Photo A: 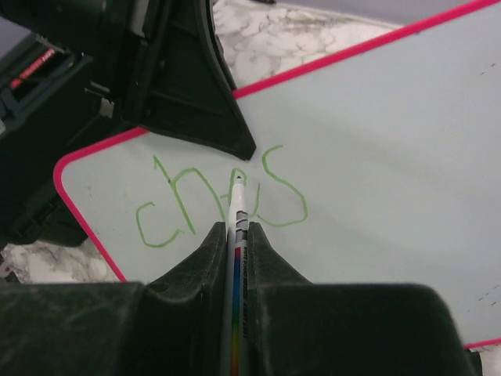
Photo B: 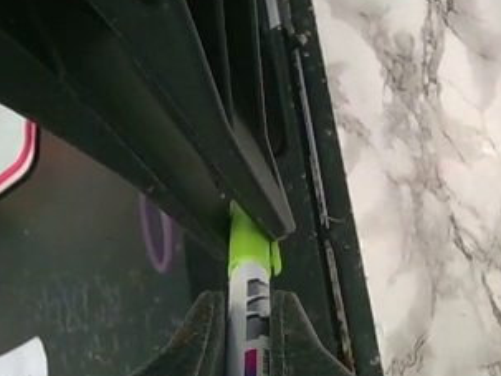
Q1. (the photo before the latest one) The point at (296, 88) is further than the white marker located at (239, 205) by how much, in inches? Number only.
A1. 1.7

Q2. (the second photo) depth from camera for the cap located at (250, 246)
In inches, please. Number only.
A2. 6.7

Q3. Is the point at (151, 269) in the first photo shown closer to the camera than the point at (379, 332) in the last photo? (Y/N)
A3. Y

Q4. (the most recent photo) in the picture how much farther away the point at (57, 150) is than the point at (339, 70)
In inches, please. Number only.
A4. 8.7

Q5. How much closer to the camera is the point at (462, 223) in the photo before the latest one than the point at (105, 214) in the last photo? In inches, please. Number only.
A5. 15.0

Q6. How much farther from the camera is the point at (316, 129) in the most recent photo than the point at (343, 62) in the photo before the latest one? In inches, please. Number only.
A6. 11.4

